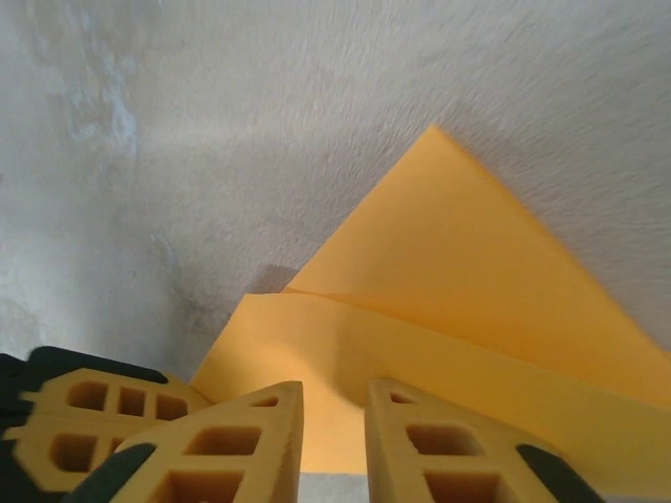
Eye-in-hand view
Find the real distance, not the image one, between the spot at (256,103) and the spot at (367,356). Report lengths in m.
0.067 m.
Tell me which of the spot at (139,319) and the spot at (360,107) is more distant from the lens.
The spot at (139,319).
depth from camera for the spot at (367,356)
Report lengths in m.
0.095 m.
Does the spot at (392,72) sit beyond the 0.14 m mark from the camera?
No.
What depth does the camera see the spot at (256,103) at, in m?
0.101 m.
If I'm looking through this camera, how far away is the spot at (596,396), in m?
0.070 m.
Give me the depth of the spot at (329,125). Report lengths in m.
0.092 m.
